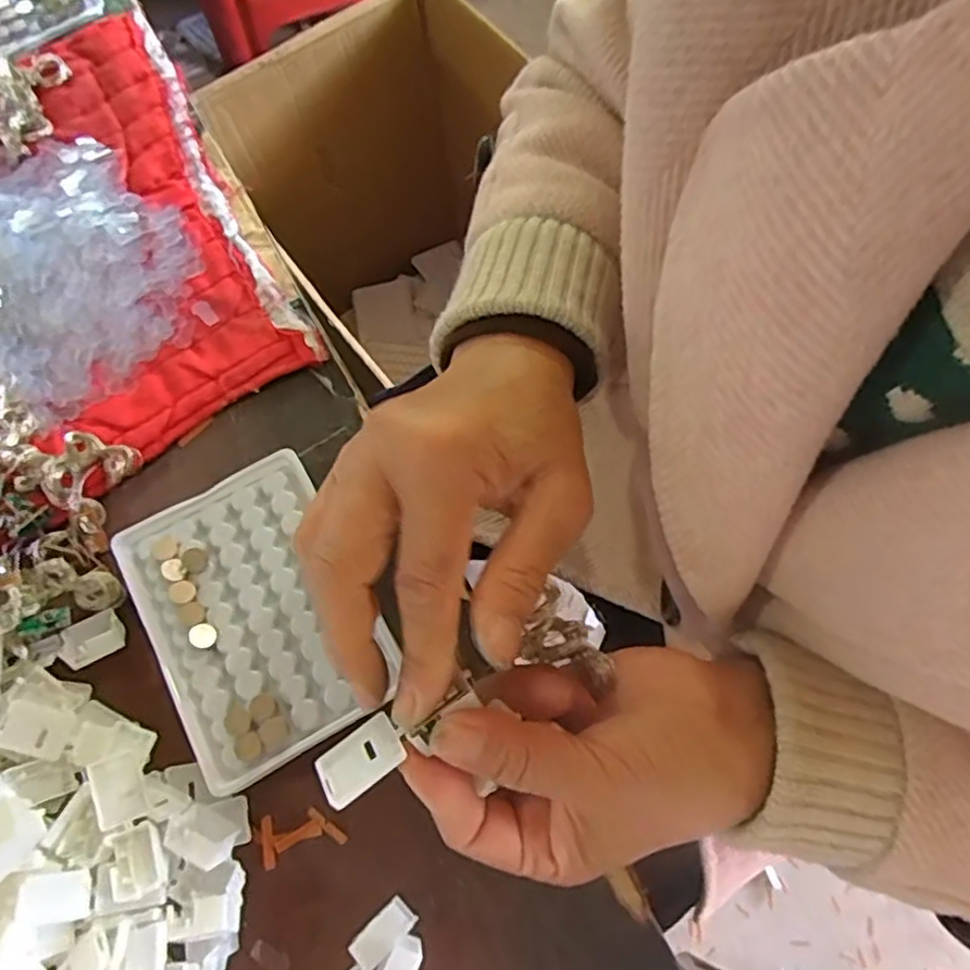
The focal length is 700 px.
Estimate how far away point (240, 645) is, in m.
0.314
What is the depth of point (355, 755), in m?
0.222
